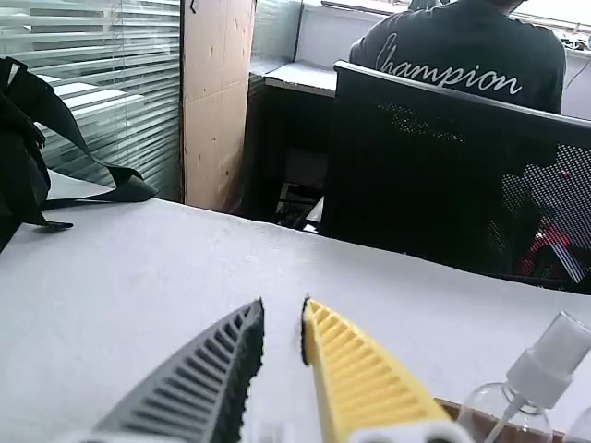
For the log: distance between the surface at (577, 41) and the surface at (404, 197)? -> 1762 mm
The surface at (68, 269) is it farther from camera than the surface at (73, 425)? Return a boolean. -> True
In this picture, how far from the camera is the surface at (577, 41)? -> 1782 mm
I need to know which is nearer the camera, the surface at (404, 197) or the surface at (308, 41). -> The surface at (404, 197)
